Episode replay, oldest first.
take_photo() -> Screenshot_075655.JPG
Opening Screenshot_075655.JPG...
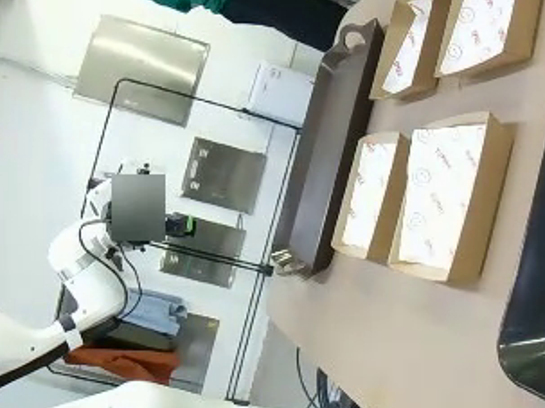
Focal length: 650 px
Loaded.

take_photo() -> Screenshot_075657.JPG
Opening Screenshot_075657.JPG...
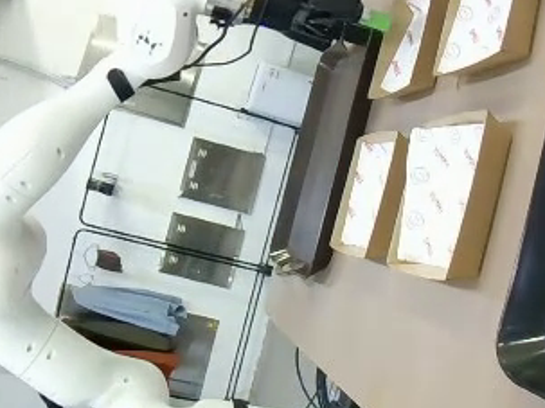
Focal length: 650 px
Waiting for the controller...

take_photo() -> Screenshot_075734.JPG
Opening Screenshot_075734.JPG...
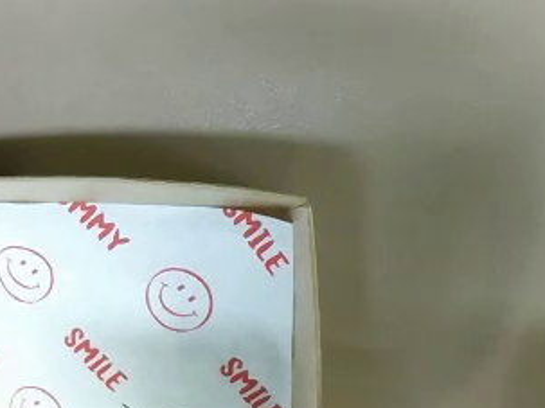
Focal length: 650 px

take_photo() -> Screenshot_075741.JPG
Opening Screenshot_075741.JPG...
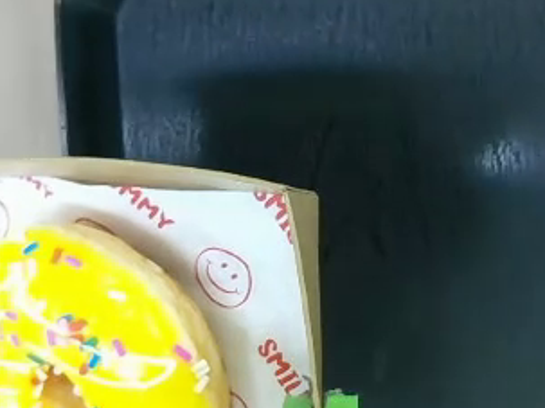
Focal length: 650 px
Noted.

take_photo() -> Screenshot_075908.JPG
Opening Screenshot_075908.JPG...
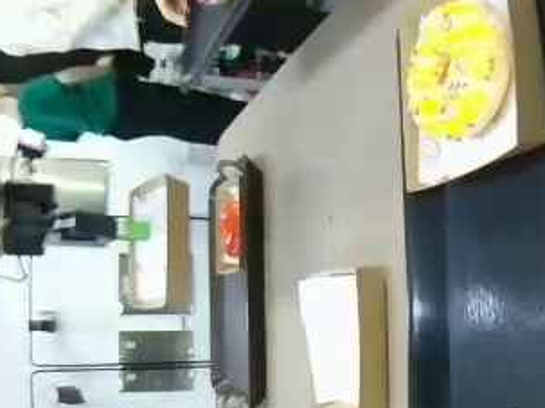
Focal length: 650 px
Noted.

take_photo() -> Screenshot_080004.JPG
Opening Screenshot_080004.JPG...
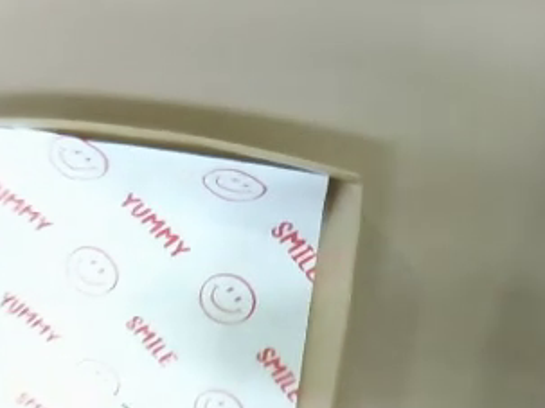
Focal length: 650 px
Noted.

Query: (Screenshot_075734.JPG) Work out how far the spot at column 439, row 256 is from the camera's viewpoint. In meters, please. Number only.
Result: 0.15
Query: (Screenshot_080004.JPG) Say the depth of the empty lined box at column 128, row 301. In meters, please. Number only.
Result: 0.20
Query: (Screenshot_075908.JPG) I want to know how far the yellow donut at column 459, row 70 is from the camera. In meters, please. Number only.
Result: 0.39
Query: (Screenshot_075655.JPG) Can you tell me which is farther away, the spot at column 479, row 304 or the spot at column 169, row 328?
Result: spot at column 169, row 328
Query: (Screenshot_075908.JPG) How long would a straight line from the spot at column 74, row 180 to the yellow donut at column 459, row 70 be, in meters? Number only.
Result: 3.96
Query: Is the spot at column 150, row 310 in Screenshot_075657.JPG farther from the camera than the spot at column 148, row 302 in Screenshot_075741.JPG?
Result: yes
